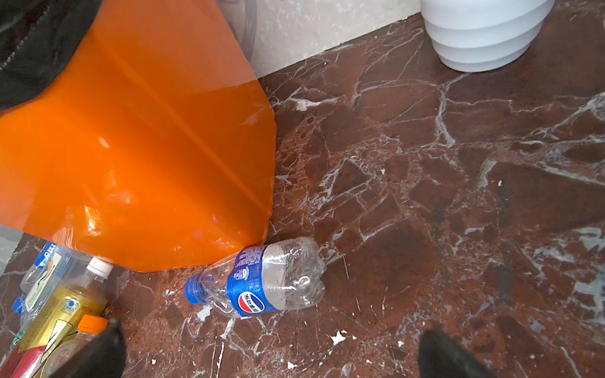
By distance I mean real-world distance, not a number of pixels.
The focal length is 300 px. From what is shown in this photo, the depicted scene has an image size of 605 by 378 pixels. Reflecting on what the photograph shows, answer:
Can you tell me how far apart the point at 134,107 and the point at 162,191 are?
6.7 cm

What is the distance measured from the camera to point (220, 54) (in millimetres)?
308

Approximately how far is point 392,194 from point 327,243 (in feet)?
0.274

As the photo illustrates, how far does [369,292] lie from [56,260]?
42.9 cm

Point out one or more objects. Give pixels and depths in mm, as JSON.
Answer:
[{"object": "blue-labelled bottle", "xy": [257, 280], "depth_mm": 281}]

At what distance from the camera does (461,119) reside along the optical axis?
1.107ft

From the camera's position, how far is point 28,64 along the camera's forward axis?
0.432ft

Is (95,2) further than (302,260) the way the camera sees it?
No

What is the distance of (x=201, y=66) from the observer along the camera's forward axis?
0.265 meters

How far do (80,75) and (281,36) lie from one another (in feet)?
1.284

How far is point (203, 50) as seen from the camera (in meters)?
0.274

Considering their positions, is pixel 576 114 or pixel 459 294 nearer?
pixel 459 294

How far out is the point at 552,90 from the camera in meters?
0.317

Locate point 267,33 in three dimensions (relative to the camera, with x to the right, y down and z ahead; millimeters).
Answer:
(-62, -247, 487)

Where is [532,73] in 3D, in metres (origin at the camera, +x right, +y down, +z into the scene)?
(0.234, -0.113, 0.333)

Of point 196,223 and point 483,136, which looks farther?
point 483,136

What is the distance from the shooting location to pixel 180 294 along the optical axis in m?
0.367

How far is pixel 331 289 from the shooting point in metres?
0.303
